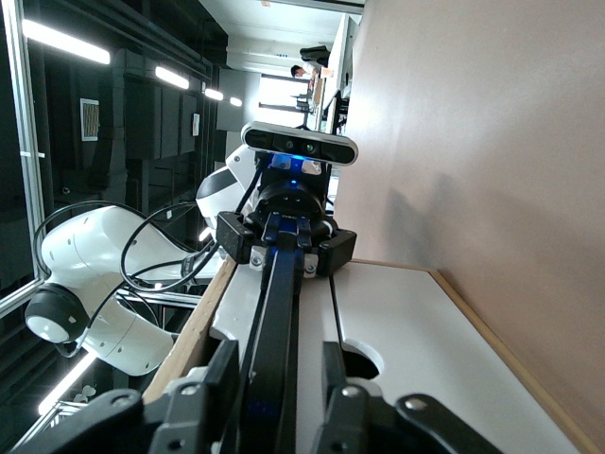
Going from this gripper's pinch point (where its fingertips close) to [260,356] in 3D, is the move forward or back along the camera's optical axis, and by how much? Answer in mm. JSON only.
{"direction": "back", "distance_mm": 19}

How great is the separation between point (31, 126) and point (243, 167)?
1298mm

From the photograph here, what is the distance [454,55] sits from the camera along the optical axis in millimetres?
386

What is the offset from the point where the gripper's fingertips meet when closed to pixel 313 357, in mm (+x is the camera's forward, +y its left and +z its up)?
(35, -15, -11)

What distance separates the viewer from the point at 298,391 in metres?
0.172

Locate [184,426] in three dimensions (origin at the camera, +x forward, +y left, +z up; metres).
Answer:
(0.094, 0.031, -0.051)

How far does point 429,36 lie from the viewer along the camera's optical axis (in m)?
0.477

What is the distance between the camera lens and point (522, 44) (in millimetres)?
262

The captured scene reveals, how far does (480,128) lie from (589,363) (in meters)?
0.203

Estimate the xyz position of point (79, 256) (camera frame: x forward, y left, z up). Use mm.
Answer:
(588, 364, -46)

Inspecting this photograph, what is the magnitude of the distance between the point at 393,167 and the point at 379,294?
1.141ft

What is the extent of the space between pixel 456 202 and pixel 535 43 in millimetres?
140

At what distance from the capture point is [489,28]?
1.036 feet

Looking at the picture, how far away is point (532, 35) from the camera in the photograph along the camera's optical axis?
0.252 metres

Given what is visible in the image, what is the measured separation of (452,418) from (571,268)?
139 mm

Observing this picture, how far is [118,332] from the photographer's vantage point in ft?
2.324

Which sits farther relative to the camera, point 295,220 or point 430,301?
point 295,220

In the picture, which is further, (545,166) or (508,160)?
(508,160)

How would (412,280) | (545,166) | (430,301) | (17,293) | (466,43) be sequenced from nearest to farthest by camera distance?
(545,166), (430,301), (412,280), (466,43), (17,293)

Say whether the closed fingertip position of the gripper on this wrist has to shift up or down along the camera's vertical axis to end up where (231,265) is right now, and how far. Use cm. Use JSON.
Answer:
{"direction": "up", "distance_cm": 2.9}

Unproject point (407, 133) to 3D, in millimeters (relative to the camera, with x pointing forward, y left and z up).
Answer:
(524, -148, 136)

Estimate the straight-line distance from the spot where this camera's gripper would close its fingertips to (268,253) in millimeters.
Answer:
117

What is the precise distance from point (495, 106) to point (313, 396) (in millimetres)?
259

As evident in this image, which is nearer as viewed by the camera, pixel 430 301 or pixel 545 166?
pixel 545 166

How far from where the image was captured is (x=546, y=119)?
0.227 m

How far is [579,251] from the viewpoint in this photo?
189 millimetres

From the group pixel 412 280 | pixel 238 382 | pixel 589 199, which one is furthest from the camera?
pixel 412 280
